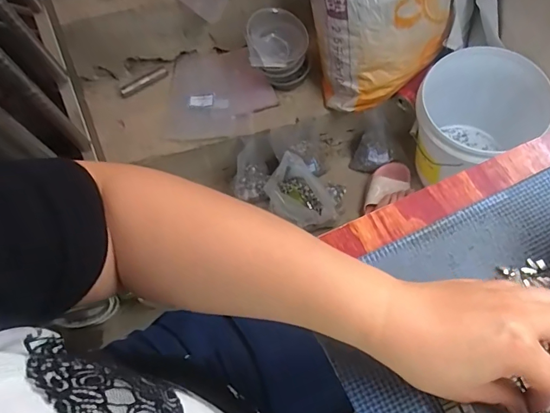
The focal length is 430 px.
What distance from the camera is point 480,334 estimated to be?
0.227 metres

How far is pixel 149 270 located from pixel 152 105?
2.958ft

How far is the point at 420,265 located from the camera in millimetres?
334

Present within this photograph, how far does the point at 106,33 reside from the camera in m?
1.051

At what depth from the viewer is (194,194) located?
1.019ft

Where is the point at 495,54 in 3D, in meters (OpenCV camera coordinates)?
(0.483, -0.332, 0.898)

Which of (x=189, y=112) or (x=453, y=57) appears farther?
(x=189, y=112)

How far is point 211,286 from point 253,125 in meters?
0.764

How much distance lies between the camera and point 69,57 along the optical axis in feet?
3.573

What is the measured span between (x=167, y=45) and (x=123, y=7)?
0.118 metres

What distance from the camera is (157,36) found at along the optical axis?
1094 mm

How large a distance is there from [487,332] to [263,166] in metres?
0.942

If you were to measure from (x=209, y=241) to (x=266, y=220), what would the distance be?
40mm

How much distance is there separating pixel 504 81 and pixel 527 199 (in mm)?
768

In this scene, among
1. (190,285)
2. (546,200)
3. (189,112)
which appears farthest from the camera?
(189,112)

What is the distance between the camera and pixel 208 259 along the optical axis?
0.975ft

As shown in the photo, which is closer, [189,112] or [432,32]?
[432,32]

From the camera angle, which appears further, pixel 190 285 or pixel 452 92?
pixel 452 92

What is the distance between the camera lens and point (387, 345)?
0.243 metres

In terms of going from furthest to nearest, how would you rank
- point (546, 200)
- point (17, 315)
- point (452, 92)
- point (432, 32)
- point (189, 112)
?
point (189, 112), point (452, 92), point (432, 32), point (546, 200), point (17, 315)

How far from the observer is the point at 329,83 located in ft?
3.286

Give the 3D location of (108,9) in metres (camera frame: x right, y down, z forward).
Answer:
(-0.363, -0.440, 1.061)

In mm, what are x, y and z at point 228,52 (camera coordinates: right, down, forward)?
(-106, -385, 1135)
